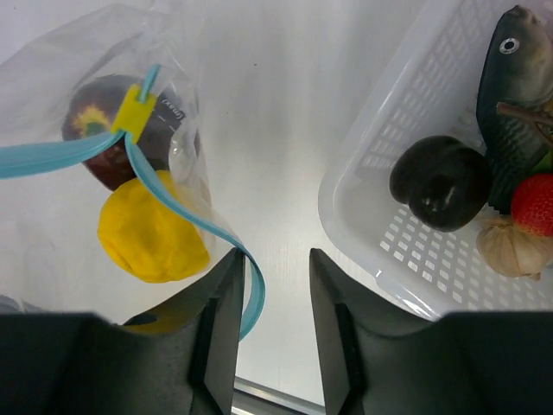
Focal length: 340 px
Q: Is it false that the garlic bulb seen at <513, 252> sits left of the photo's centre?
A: Yes.
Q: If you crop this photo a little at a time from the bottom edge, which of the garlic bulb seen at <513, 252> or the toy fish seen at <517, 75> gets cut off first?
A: The garlic bulb.
